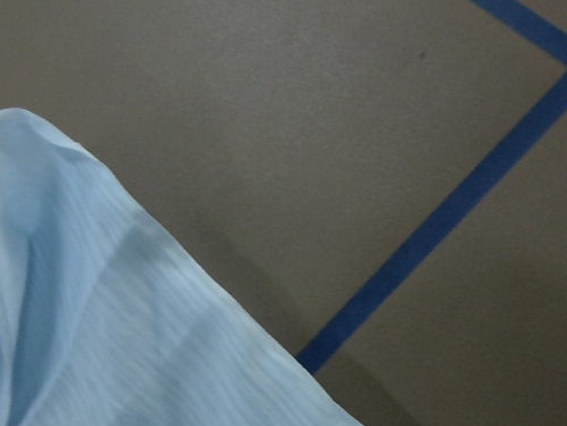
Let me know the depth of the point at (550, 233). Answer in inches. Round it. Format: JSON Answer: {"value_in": 8}
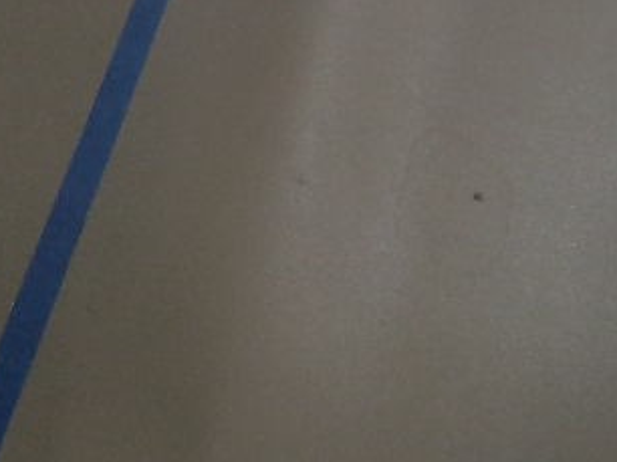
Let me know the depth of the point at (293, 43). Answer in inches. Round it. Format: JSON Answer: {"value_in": 12}
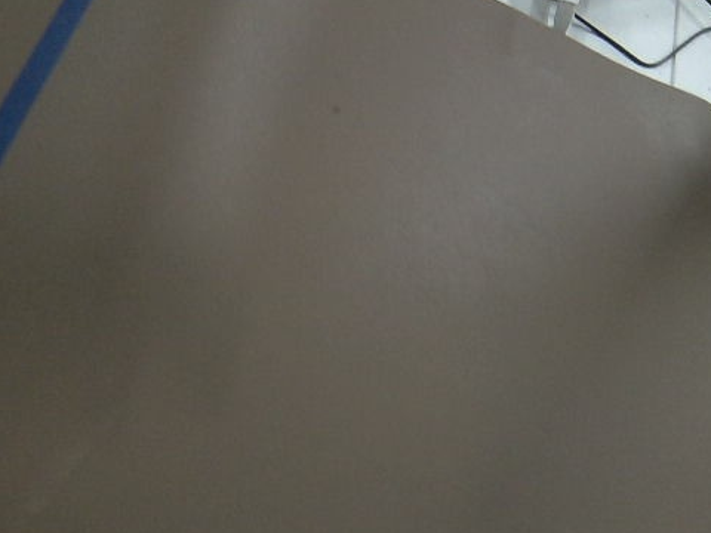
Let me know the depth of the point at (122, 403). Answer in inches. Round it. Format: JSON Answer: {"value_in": 10}
